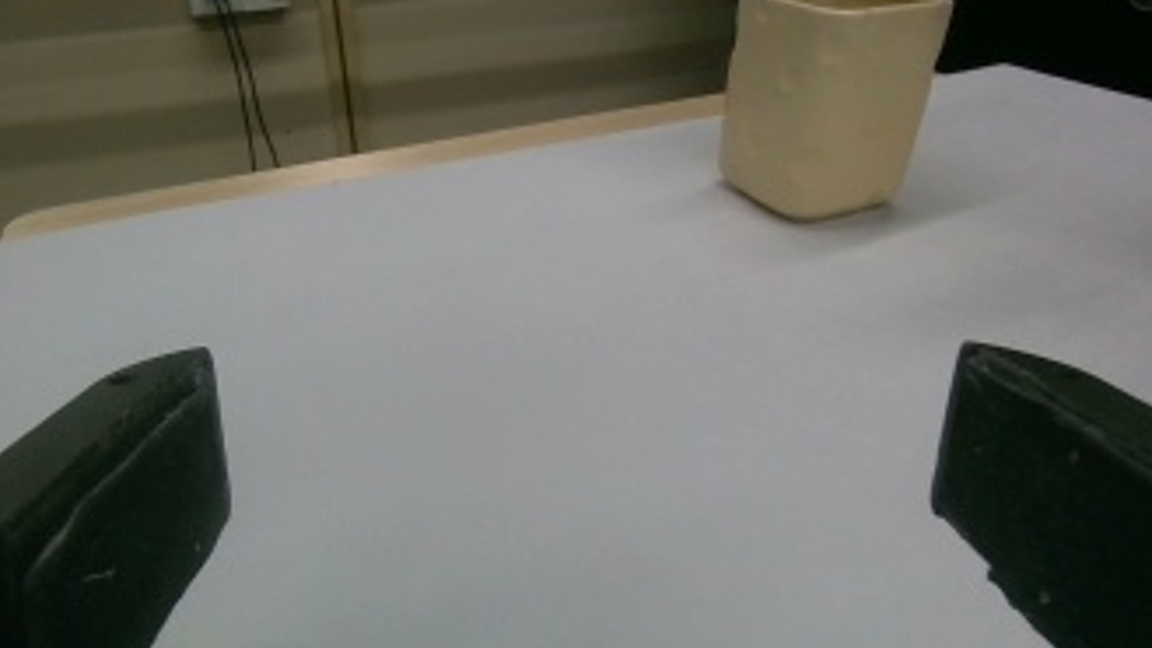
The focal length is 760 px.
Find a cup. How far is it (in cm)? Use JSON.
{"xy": [828, 89], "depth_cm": 36.1}
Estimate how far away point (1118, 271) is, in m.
0.359
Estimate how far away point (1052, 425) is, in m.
0.077
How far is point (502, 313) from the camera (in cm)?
33.8
